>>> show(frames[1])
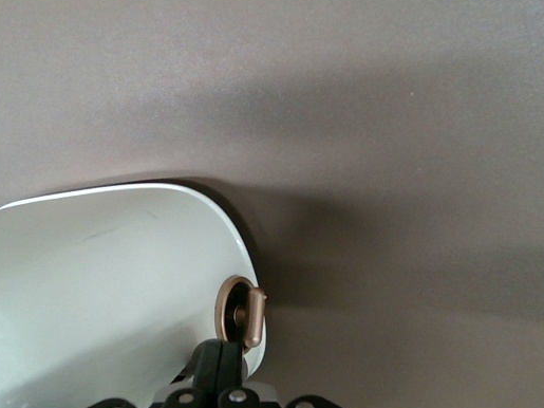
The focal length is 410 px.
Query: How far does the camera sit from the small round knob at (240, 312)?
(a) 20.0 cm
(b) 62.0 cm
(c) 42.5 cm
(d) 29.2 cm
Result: a
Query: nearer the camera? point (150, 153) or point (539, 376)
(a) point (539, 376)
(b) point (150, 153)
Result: a
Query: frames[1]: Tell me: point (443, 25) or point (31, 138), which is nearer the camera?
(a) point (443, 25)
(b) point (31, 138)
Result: a
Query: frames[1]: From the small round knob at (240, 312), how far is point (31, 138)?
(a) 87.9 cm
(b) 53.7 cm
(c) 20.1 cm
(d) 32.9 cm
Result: c
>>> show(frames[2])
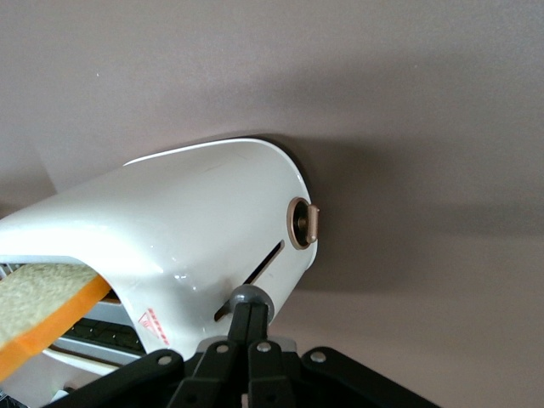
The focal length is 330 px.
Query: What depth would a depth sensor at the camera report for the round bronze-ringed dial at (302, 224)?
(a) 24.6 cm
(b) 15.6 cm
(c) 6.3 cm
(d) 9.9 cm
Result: a
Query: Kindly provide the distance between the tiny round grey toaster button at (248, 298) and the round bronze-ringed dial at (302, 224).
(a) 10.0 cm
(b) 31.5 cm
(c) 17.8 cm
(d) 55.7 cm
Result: a
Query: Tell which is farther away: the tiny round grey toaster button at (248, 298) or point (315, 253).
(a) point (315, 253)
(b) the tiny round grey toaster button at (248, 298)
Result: a
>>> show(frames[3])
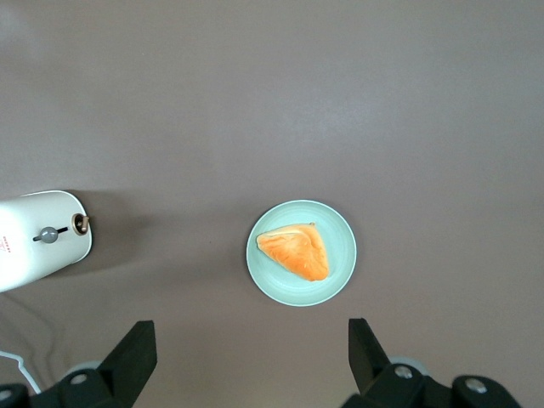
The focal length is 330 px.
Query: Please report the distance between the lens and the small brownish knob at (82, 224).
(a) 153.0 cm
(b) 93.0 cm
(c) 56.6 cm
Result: c
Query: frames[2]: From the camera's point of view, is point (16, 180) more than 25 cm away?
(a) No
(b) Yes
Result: b
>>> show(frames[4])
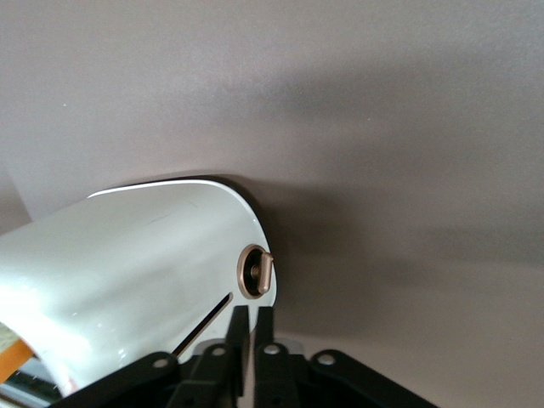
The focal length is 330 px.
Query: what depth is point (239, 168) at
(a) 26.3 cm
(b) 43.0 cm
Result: a
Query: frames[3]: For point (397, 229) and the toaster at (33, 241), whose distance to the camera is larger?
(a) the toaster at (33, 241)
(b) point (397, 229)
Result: b
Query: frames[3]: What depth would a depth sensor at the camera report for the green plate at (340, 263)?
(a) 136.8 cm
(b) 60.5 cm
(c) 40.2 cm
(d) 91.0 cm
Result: b
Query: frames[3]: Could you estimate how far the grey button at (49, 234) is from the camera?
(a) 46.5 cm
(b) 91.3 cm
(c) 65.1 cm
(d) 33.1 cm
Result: a
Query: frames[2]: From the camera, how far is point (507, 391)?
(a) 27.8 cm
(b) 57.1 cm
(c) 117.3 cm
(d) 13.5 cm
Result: a
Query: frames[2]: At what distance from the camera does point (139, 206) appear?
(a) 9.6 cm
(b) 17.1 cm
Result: b
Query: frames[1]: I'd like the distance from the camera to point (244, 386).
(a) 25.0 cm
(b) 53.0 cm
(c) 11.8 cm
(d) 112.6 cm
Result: c
